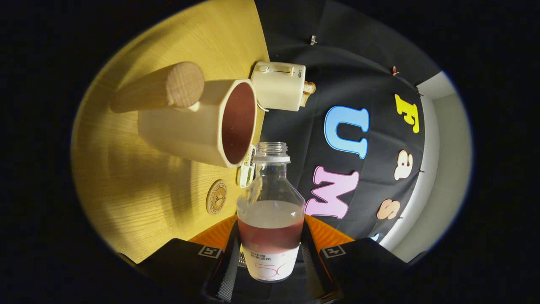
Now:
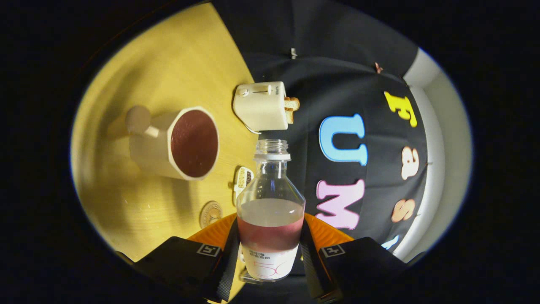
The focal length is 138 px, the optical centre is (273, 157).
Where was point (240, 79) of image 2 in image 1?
[258, 56]
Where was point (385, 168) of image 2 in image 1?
[381, 165]
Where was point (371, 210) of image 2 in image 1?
[360, 203]
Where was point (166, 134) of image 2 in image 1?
[216, 108]
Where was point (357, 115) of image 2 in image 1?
[364, 110]
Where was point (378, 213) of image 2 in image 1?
[366, 207]
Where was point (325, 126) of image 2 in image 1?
[332, 113]
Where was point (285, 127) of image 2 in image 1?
[296, 109]
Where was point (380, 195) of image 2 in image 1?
[371, 190]
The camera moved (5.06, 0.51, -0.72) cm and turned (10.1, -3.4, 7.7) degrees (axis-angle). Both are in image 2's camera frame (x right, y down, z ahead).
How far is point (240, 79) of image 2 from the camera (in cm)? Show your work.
In image 1: (258, 56)
Lens distortion: too large to triangulate
Estimated depth ≈ 45.5 cm
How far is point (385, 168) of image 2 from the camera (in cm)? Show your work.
In image 1: (381, 165)
Lens distortion: too large to triangulate
Estimated depth ≈ 64.2 cm
